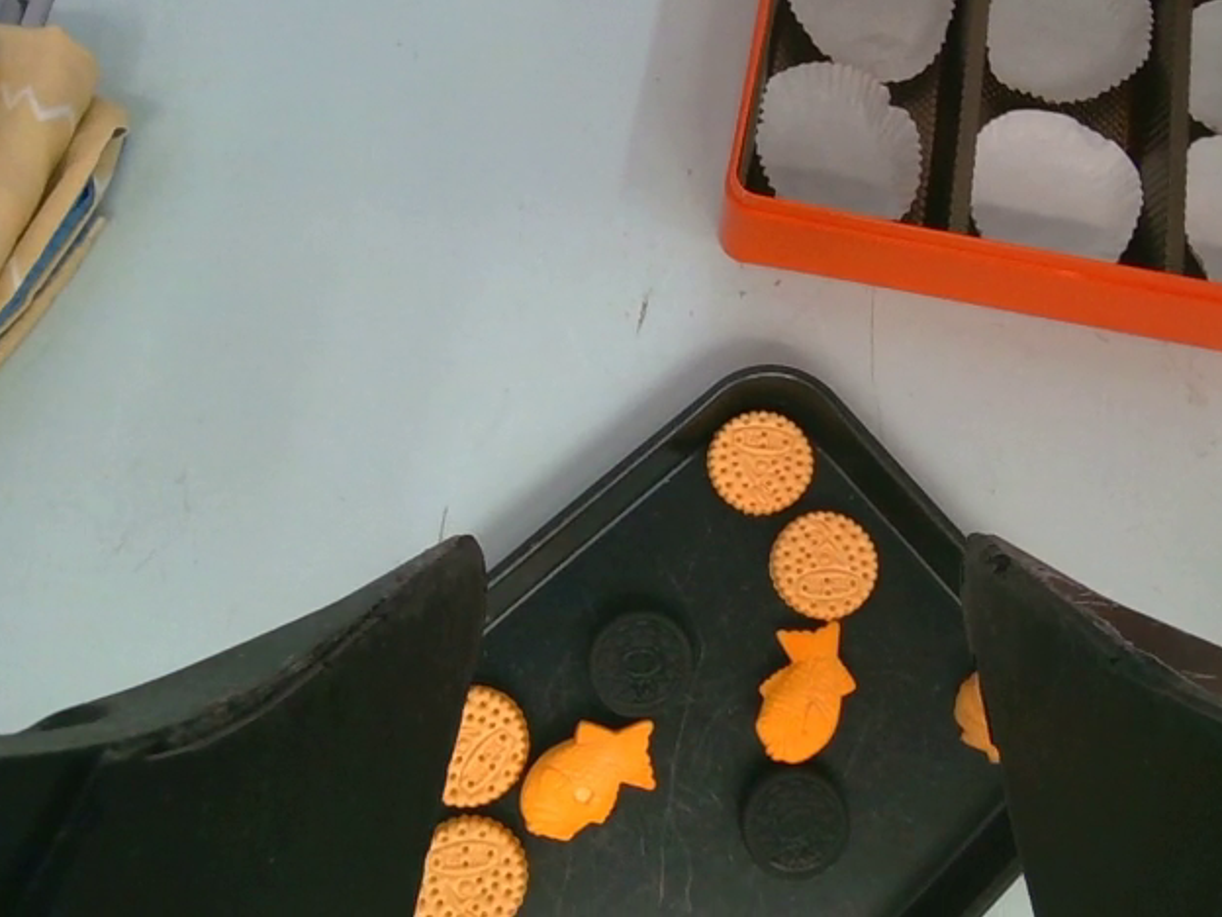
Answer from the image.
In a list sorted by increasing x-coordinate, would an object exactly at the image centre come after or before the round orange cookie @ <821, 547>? Before.
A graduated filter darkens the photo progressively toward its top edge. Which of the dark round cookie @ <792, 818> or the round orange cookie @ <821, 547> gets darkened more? The round orange cookie.
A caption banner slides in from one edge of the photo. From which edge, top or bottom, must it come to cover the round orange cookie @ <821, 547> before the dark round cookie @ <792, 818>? Top.
